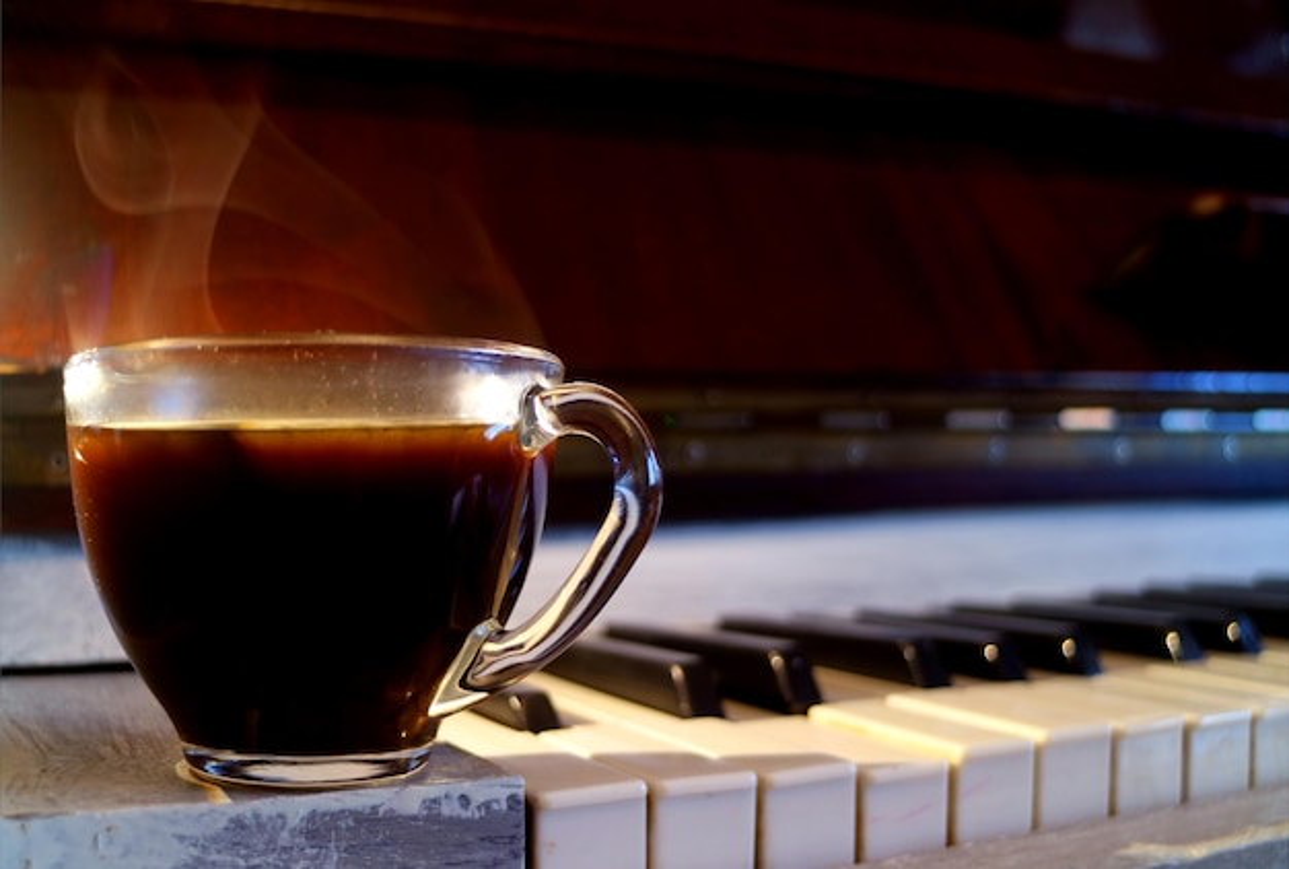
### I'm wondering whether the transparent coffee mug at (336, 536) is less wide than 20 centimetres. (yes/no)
yes

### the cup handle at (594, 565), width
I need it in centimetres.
3.2 centimetres

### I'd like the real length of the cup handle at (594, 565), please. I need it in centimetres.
7.0 centimetres

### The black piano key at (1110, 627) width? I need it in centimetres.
1.2 centimetres

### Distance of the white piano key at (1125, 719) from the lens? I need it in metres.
0.518 metres

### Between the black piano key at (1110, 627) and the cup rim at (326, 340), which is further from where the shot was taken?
the black piano key

